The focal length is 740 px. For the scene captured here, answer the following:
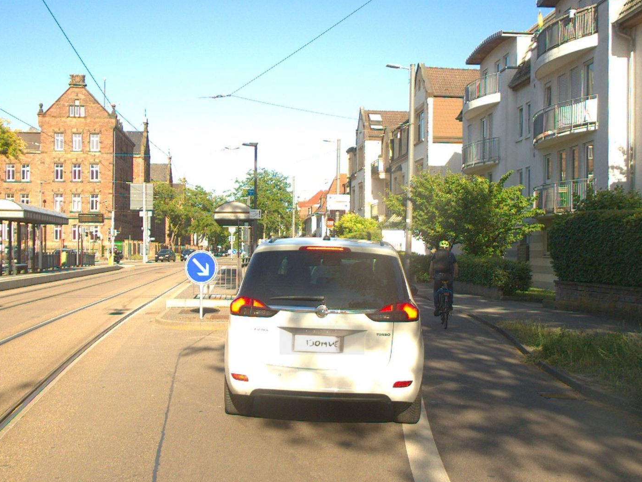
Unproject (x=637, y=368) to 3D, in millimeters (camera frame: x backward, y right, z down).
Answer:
(-8513, 3549, 1360)

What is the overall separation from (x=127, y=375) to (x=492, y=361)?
535cm

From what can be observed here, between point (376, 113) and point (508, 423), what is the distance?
63.9 meters

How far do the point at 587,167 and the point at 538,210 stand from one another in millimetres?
2316

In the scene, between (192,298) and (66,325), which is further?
(192,298)

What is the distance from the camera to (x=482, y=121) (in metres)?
38.7

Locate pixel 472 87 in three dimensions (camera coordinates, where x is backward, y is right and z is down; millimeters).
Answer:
(-37980, 7626, -7381)

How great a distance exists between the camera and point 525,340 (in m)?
13.1

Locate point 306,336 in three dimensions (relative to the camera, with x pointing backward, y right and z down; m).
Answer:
(-6.39, -0.13, 0.78)

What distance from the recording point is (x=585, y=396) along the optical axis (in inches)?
341

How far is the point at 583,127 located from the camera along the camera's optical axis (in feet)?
87.5

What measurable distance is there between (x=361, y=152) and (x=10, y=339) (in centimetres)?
5809

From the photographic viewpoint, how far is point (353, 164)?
247 ft

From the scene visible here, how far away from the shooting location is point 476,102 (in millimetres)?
37112

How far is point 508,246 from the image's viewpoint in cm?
2909

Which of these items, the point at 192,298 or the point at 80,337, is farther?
the point at 192,298

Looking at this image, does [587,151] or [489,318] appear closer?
[489,318]

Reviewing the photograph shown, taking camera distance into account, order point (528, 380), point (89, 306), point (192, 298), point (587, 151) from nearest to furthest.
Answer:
point (528, 380) → point (192, 298) → point (89, 306) → point (587, 151)

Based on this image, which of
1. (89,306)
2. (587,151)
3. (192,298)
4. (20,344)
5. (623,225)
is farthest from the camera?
(587,151)

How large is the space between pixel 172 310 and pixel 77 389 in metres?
8.67

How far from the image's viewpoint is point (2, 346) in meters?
11.5

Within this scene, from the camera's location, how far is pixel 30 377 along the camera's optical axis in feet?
28.9

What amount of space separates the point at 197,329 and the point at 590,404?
8029 millimetres
